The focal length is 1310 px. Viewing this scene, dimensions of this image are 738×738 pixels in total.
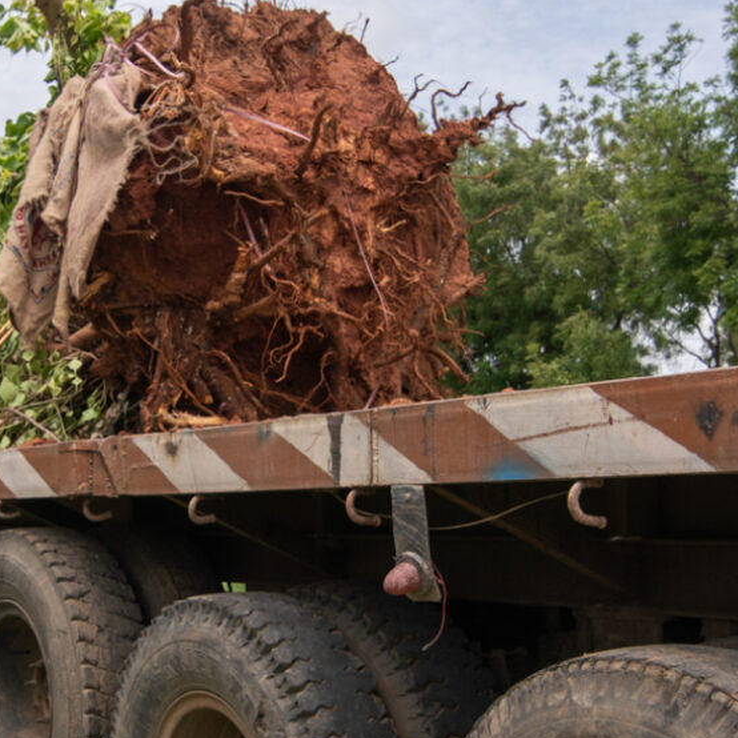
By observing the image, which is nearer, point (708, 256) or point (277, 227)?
point (277, 227)

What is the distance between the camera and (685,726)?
2236 millimetres

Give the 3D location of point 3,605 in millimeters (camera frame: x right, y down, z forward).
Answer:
(-1287, 834, 4522)

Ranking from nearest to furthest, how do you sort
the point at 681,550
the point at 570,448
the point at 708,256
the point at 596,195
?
the point at 570,448, the point at 681,550, the point at 708,256, the point at 596,195

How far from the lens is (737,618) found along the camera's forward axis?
9.04 feet

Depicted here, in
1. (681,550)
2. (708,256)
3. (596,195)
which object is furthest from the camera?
(596,195)

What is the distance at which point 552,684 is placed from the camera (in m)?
2.50

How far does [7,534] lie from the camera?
4541 millimetres

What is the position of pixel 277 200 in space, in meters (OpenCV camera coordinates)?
(-0.28, -0.51, 3.94)

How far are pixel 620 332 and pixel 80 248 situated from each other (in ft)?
68.9

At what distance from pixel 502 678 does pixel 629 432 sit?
1.45 meters

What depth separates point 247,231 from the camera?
13.1 feet

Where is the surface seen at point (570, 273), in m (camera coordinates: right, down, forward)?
(3.92, -1.86, 26.16)

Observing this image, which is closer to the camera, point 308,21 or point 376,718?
point 376,718

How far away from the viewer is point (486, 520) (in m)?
2.81

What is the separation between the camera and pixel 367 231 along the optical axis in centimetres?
416

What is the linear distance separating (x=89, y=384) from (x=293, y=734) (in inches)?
81.2

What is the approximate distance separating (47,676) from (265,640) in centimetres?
142

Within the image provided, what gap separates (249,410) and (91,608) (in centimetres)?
83

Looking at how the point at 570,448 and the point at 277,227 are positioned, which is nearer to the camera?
the point at 570,448

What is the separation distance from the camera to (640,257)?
2160 centimetres

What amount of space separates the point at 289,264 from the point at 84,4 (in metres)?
1.87

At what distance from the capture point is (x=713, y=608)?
281 centimetres
